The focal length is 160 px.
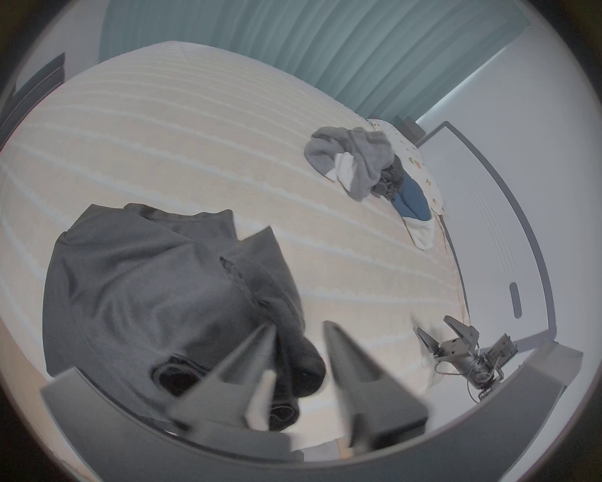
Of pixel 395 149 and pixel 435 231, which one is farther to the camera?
pixel 395 149

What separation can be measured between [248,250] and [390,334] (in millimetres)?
296

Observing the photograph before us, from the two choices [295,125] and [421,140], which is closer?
[295,125]

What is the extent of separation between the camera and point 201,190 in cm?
19.8

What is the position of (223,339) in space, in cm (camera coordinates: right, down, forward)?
(-6.8, 8.7, 12.4)

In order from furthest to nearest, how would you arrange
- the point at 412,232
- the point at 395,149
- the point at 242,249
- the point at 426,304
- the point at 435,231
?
the point at 395,149 → the point at 435,231 → the point at 412,232 → the point at 426,304 → the point at 242,249

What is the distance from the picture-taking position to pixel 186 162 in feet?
0.66

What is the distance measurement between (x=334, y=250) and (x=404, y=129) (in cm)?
160.7

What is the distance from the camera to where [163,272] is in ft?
0.41

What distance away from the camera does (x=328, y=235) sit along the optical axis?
0.917 feet

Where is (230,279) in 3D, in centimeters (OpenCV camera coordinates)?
(-6.7, 3.7, 14.8)

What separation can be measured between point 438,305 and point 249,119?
0.74 meters

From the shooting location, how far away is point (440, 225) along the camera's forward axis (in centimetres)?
71.9

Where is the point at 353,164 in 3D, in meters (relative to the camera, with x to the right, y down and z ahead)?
(0.127, -0.182, 0.356)

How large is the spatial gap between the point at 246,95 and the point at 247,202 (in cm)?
39.6

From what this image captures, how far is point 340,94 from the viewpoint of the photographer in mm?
1037

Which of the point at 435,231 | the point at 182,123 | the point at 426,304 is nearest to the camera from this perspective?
the point at 182,123

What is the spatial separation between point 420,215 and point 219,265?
538 mm

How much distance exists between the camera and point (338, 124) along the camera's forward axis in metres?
0.58

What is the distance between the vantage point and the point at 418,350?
11.08 inches

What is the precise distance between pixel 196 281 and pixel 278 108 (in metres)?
0.51

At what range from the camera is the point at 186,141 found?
8.35 inches
